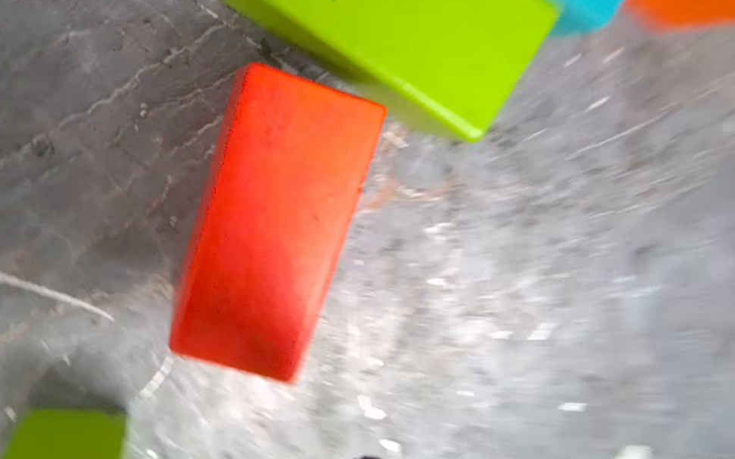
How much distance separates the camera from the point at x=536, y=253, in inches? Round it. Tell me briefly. The point at x=536, y=253 is at a depth of 6 inches.
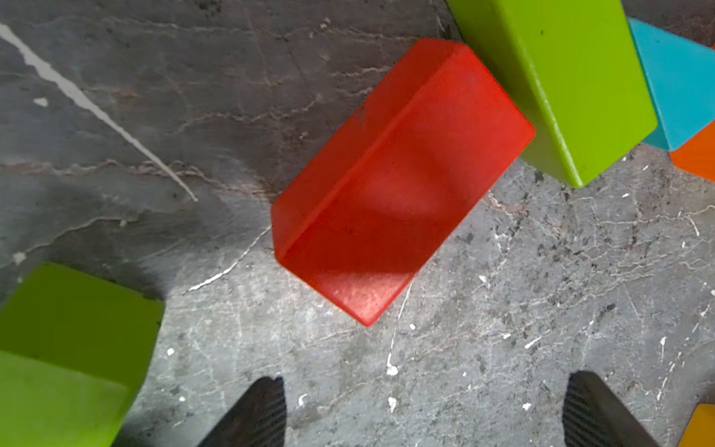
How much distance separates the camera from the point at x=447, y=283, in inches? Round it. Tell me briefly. The point at x=447, y=283 is at a depth of 6 inches.
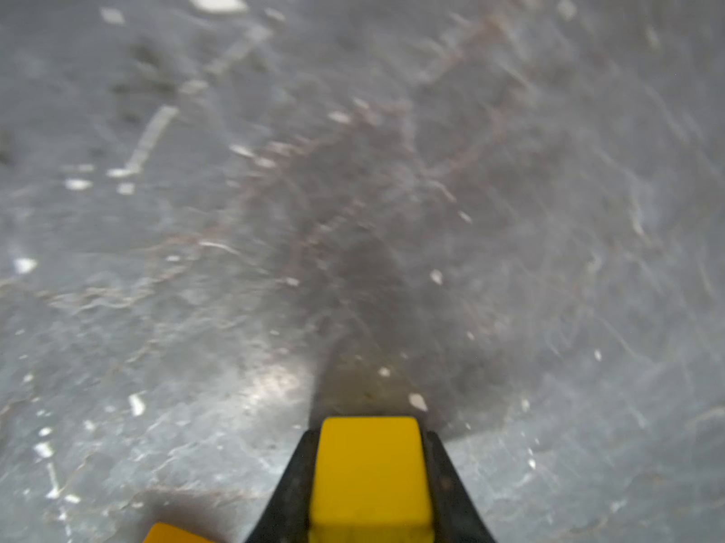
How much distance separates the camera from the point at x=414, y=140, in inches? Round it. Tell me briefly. The point at x=414, y=140 is at a depth of 3 inches.
